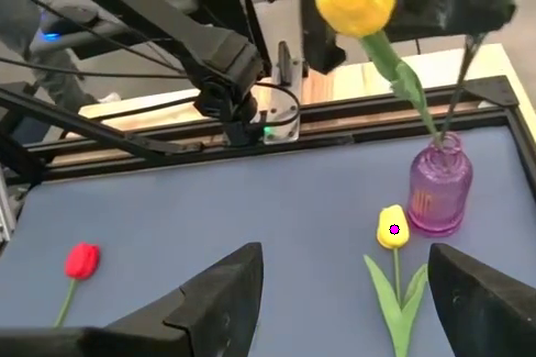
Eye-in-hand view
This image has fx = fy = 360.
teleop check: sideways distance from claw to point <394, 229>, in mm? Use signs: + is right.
75
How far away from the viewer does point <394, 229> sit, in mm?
389
